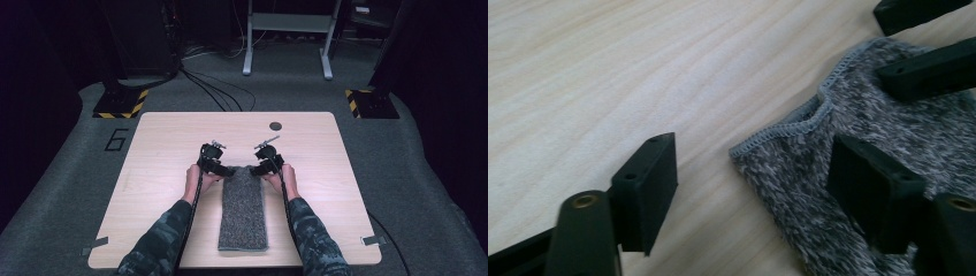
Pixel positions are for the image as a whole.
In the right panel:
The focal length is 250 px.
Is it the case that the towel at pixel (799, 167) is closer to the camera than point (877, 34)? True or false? true
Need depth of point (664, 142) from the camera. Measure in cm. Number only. 8.9
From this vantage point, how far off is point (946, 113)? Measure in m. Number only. 0.120
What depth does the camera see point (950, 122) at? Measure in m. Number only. 0.118
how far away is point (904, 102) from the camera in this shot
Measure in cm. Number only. 11.6
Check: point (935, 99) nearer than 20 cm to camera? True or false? true
